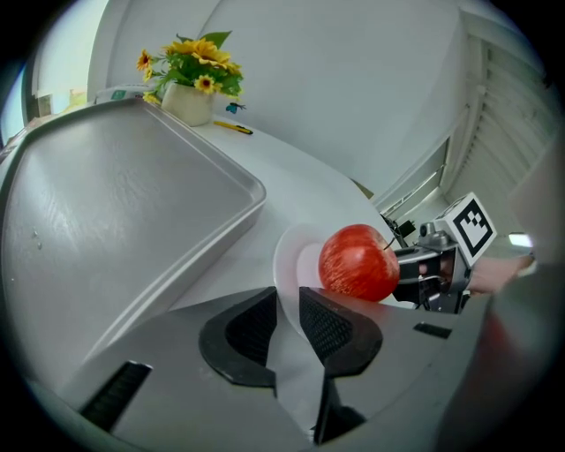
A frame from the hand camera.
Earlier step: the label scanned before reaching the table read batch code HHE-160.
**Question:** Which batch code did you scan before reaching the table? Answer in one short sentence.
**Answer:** The batch code was HHE-160.

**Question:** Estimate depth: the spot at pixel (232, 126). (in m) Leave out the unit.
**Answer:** 0.280

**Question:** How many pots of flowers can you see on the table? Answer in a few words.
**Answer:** One pot

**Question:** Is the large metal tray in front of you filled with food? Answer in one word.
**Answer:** No

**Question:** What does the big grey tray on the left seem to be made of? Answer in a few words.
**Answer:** Shiny metal

